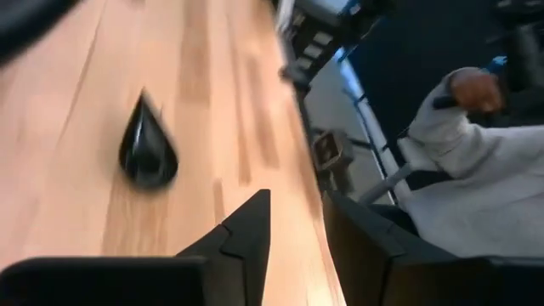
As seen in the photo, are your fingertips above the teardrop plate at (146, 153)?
no

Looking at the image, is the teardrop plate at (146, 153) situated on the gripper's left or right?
left

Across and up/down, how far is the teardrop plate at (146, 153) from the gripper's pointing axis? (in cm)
12.6 centimeters to the left, 2.8 centimeters down

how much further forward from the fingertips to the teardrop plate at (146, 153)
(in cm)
approx. 13.8 centimeters

